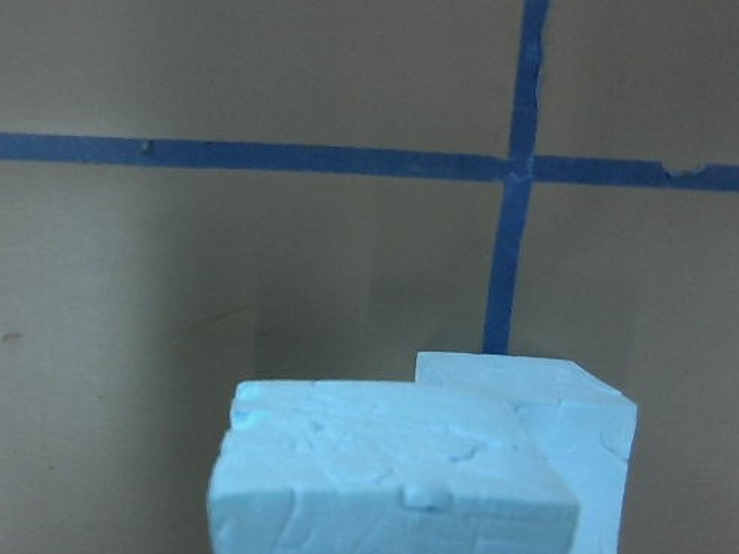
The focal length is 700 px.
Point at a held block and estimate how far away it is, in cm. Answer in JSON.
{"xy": [388, 538], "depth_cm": 11.6}
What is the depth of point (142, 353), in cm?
27.4
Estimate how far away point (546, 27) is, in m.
0.255
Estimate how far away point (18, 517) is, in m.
0.286
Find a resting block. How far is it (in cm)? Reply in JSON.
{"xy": [581, 461], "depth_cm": 22.0}
